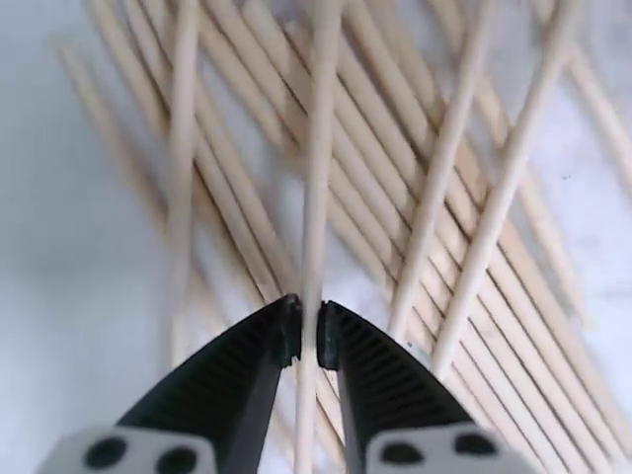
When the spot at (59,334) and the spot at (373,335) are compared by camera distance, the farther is the spot at (59,334).
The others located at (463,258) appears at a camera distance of 14 centimeters.
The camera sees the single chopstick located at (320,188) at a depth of 13 centimeters.
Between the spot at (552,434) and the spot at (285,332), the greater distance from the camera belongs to the spot at (552,434).
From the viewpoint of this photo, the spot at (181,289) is 14 centimeters away.
